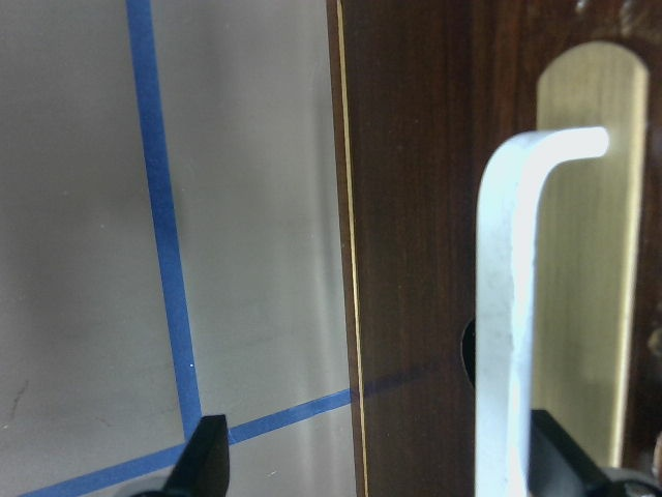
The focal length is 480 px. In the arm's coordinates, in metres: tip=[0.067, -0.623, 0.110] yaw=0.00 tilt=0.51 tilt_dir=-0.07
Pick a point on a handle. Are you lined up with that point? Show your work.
Handle: at (520, 166)
Going straight down, the gripper lands at: (256, 333)
Gap right in the image ≈ 0.010 m
Gap up in the image ≈ 0.082 m
Image right, in the arm's axes = (cos(yaw), sin(yaw)) = (cos(0.00), sin(0.00)) = (1.000, 0.000)
Image up, in the arm's axes = (-sin(yaw), cos(yaw)) = (0.000, 1.000)
Move = gap right * image right + gap up * image up = 0.010 * (1.000, 0.000) + 0.082 * (0.000, 1.000) = (0.010, 0.082) m
Target = tip + move = (0.067, -0.623) + (0.010, 0.082) = (0.077, -0.541) m
Length of the move = sqrt(0.010^2 + 0.082^2) = 0.083 m
Lined up (within 0.02 m)? 0.083 >= 0.02, so no
